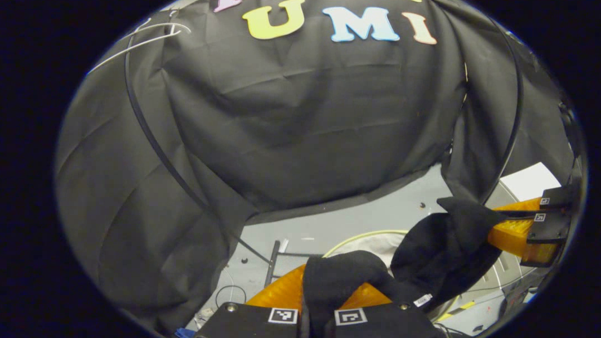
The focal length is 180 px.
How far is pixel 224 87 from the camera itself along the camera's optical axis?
2.281 ft

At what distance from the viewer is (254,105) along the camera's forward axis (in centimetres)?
74.8

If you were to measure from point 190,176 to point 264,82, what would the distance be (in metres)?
0.636

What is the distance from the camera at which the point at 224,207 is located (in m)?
1.019

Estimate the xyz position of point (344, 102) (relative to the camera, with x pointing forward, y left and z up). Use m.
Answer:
(0.739, -0.192, 0.343)

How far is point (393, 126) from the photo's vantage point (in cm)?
80.1

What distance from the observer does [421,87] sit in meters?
0.655

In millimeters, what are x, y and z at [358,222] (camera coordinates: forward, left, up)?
(986, -345, -365)

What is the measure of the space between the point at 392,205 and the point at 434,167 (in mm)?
528

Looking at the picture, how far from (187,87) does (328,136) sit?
0.781 metres

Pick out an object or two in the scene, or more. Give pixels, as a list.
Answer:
- white hanger (140, 33)
- black knitted garment (447, 250)
- laundry hamper (360, 234)

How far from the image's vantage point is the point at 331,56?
0.619m

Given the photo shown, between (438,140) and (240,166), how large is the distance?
1181 mm

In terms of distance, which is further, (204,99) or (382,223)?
(382,223)

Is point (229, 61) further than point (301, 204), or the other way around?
point (301, 204)

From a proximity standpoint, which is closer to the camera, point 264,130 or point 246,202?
point 264,130

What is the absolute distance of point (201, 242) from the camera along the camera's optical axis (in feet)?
2.718

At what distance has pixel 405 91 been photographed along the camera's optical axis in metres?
0.683
